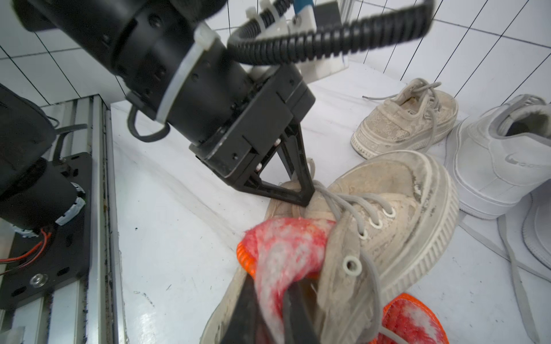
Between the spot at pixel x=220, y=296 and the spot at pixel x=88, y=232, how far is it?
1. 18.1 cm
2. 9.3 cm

1.

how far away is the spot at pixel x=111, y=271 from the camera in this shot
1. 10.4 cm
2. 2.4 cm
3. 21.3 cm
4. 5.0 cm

3.

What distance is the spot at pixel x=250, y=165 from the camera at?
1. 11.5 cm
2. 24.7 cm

1.

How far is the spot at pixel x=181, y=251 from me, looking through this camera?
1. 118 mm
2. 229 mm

2.

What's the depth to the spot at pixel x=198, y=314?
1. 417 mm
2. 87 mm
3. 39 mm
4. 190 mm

4.

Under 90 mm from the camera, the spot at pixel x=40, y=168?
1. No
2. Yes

1.

